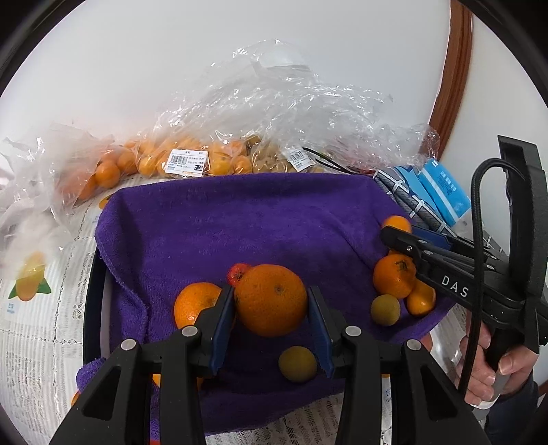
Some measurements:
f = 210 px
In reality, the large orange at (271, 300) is 37 mm wide.
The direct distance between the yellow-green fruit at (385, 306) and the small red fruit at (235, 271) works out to 121 mm.
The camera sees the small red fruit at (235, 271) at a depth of 150 mm.
